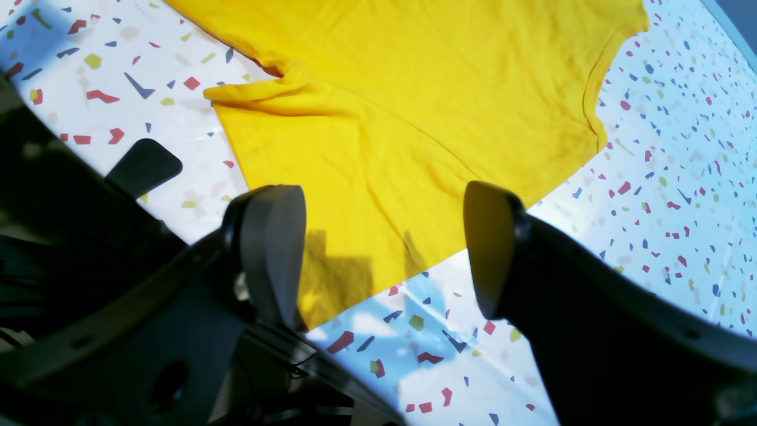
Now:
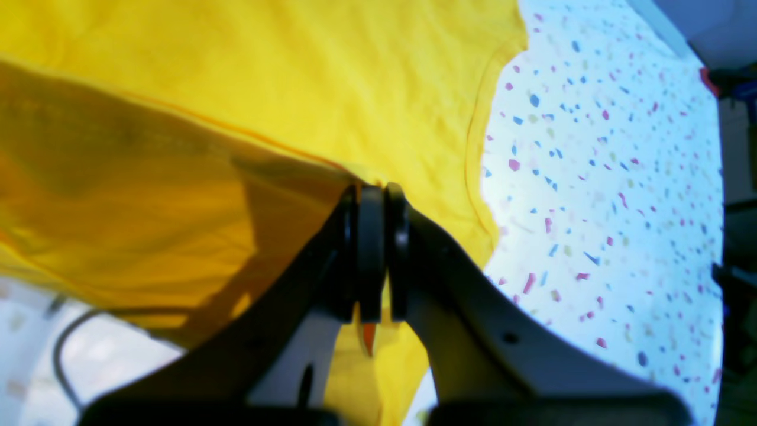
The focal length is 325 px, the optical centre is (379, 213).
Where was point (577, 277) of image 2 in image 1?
[668, 203]
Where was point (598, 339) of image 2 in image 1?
[680, 257]
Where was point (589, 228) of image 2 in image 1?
[685, 174]
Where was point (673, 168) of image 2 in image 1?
out of view
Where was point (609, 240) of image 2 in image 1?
[702, 190]
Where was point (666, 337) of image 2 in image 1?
[748, 290]
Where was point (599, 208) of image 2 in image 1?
[697, 164]
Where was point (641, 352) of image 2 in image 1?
[716, 285]
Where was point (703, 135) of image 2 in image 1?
out of view
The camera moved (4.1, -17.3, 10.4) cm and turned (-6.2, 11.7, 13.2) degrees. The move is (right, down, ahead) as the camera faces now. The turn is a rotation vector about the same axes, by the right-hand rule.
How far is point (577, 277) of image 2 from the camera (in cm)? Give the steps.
Match in image 1: (668, 203)
Lens distortion: small
Without the rotation = (668, 203) rotated by (6.2, -11.7, -13.2) degrees = (558, 120)
Shift in y = 120 − 277 = -157 px
Pixels from centre = 120 − 213 = -93 px
Depth = (focal length × move down − pixels from centre × move ahead) / shift = (325 × (-17.3) − (-93) × 10.4) / (-157) = (-5622.5 − (-967.2)) / (-157) = -4655.3 / (-157) = 29.7 cm
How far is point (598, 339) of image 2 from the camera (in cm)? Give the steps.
Match in image 1: (680, 257)
Lens distortion: small
Without the rotation = (680, 257) rotated by (6.2, -11.7, -13.2) degrees = (574, 165)
Shift in y = 165 − 339 = -174 px
Pixels from centre = 165 − 213 = -48 px
Depth = (focal length × move down − pixels from centre × move ahead) / shift = (325 × (-17.3) − (-48) × 10.4) / (-174) = (-5622.5 − (-499.2)) / (-174) = -5123.3 / (-174) = 29.4 cm
